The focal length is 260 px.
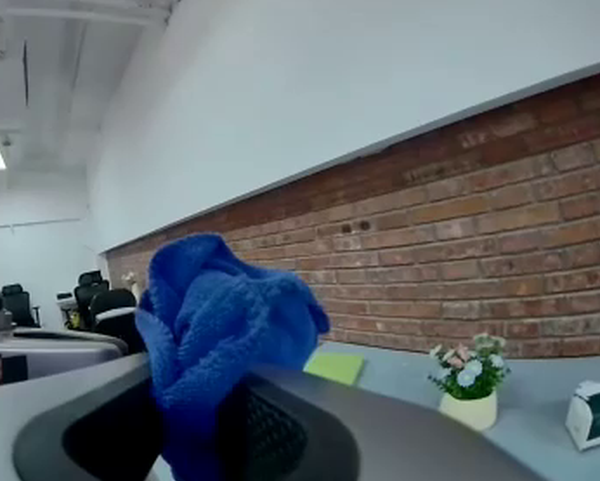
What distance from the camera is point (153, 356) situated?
76mm

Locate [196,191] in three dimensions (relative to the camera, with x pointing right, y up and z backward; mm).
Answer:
(-555, 272, -1351)

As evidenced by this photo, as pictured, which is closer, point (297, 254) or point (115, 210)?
point (297, 254)

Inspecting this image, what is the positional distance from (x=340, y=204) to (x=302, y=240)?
23.4 cm

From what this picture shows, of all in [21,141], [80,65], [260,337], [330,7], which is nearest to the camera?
[260,337]

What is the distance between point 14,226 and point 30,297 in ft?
4.185

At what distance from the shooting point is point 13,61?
840 mm

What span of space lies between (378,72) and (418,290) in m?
0.659

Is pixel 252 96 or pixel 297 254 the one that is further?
pixel 297 254

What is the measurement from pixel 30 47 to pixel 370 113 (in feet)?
8.829

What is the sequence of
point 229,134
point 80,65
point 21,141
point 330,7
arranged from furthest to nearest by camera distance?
1. point 21,141
2. point 80,65
3. point 229,134
4. point 330,7

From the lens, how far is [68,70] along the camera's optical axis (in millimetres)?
1540

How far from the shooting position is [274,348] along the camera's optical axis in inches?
3.89

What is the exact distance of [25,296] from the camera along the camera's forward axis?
2.494m

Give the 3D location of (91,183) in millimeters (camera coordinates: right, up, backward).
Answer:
(-3332, 961, -3278)

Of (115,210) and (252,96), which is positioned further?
(115,210)

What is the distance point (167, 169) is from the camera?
1526 mm

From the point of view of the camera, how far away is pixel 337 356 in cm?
89.8

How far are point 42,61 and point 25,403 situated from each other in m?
2.989

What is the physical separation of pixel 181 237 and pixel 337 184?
1.296 metres

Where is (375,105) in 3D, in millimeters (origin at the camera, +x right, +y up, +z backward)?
(232, 373, -732)

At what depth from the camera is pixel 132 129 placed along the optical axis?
1.855 meters

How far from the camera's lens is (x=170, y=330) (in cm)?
8.6
